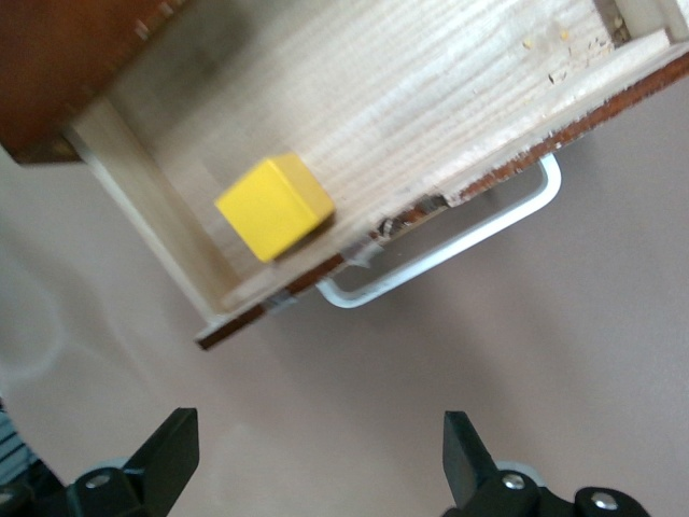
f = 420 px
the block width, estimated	6.5 centimeters
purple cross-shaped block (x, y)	no purple cross-shaped block visible
